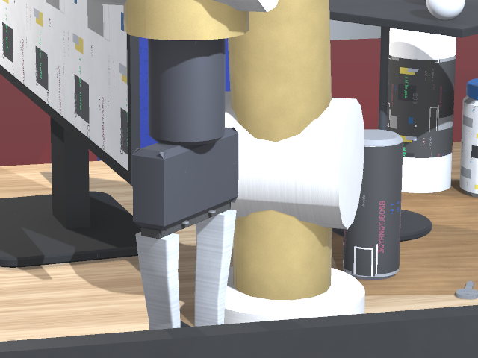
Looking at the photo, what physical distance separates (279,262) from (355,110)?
142 mm

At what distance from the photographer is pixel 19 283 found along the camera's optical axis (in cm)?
162.8

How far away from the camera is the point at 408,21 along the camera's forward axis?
1651mm

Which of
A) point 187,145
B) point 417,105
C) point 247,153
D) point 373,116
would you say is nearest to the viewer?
point 187,145

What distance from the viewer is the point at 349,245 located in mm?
1639

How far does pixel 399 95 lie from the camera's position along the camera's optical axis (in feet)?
6.33

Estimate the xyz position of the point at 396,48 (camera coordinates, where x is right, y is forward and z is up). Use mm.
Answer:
(172, 1919, 142)

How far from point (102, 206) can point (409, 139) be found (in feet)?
1.15

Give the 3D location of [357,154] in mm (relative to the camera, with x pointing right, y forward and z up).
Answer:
(100, 1492, 21)

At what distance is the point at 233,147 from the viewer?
1231 mm

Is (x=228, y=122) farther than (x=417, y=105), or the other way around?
(x=417, y=105)

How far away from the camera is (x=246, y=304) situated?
146.2 cm

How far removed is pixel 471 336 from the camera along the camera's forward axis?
1211mm

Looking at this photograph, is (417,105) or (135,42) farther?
(417,105)

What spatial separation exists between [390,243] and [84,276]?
0.29 metres

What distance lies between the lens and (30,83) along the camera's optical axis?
181.8cm

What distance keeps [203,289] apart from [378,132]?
0.43 m
